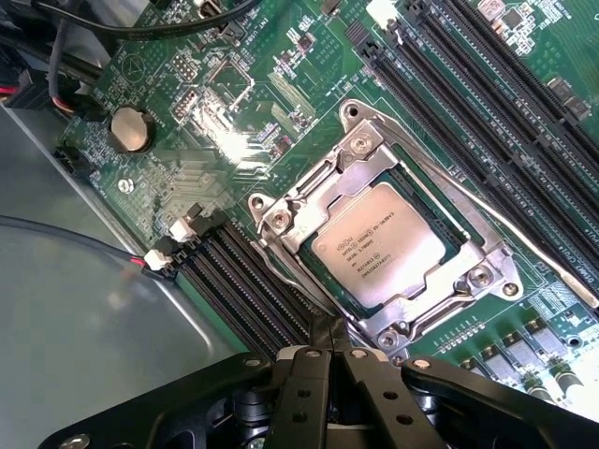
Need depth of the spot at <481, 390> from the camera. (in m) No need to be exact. About 0.09 meters from the camera.
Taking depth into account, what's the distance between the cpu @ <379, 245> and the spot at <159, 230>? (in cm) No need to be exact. They're about 11 centimeters apart.
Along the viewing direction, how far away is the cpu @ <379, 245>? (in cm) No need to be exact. It's about 15 centimeters away.
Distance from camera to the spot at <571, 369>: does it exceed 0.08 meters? Yes
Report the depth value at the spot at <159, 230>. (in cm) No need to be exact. I'd estimate 18 centimeters.
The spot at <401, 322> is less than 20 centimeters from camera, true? Yes
